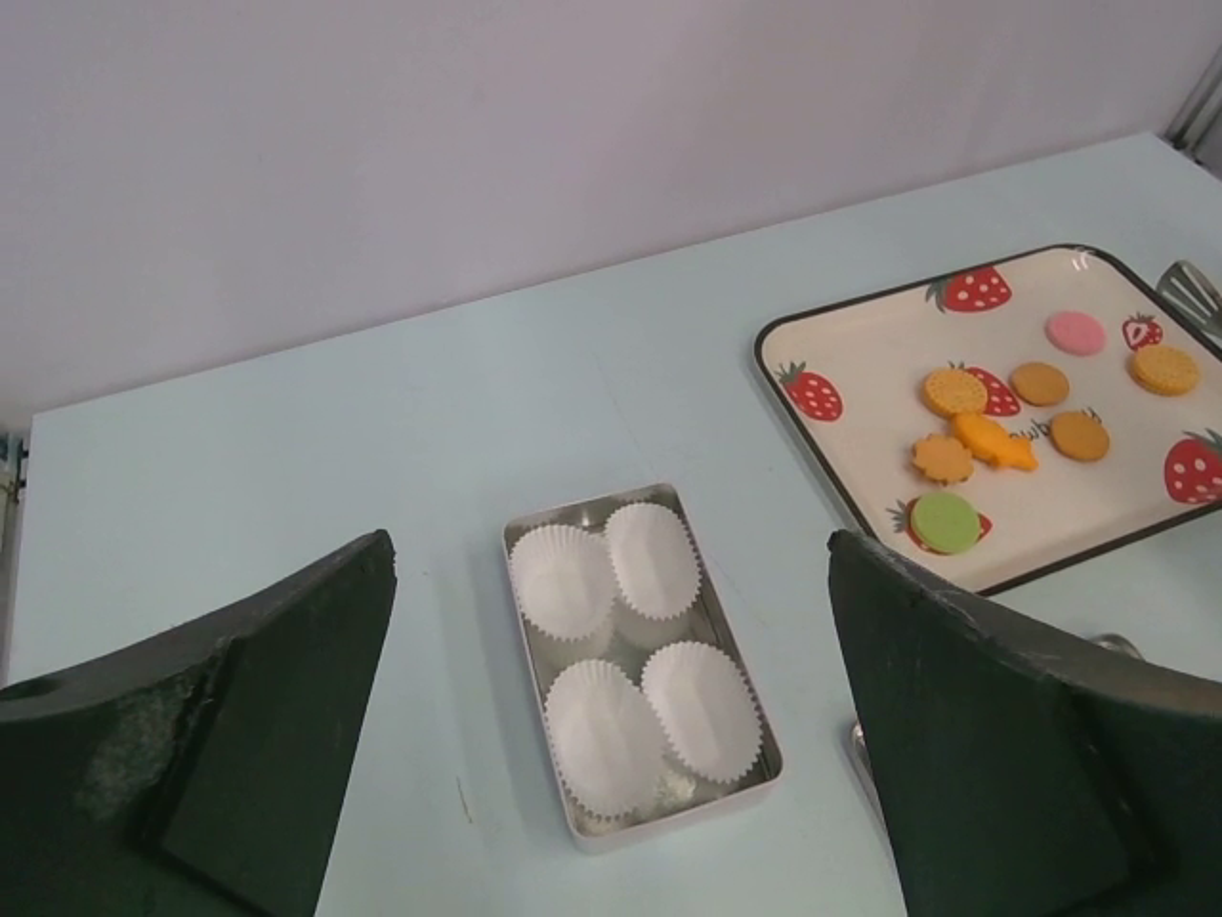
So how far is the tray at x=1062, y=514 from the dotted yellow cookie at x=1165, y=371, in millimetres? A rough figure will do. -> 176 mm
Depth to the green disc at x=944, y=520, please. I need it in millimetres. A rough figure will do. -> 502 mm
The green disc at x=944, y=520 less wide than 95 mm? -> yes
